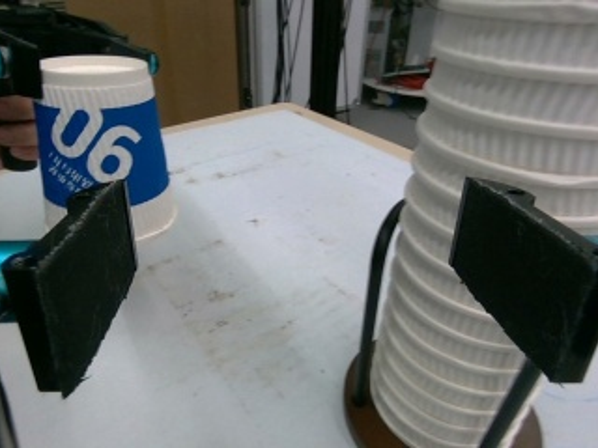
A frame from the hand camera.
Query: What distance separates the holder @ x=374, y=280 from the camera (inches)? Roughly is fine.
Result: 8
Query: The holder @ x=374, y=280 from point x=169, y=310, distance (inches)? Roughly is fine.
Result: 7
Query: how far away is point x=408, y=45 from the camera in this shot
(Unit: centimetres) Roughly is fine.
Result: 329
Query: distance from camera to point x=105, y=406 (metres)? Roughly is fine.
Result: 0.24
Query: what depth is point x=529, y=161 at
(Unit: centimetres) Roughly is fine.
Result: 13
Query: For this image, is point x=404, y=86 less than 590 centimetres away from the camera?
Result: Yes.
